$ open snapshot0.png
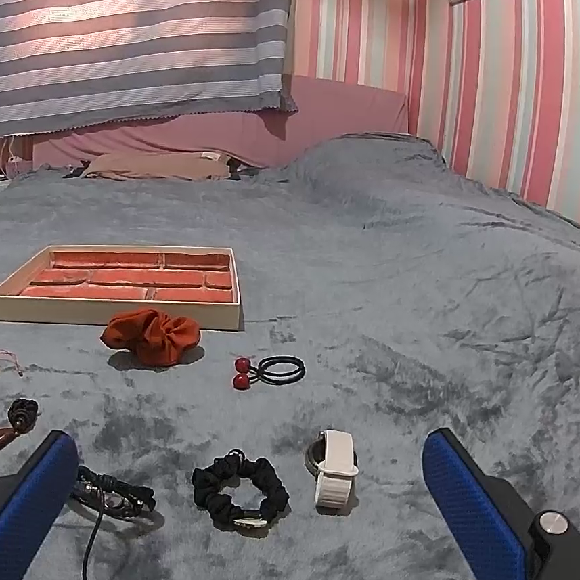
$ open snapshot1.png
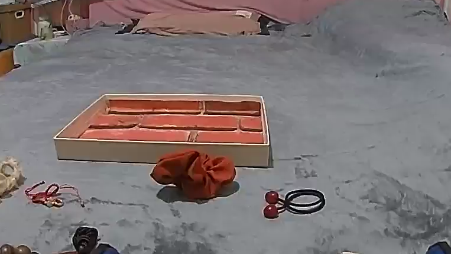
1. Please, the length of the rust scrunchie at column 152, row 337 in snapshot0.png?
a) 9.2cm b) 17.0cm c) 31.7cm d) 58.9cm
a) 9.2cm
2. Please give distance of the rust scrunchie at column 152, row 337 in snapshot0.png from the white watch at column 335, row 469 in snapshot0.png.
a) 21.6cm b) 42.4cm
a) 21.6cm
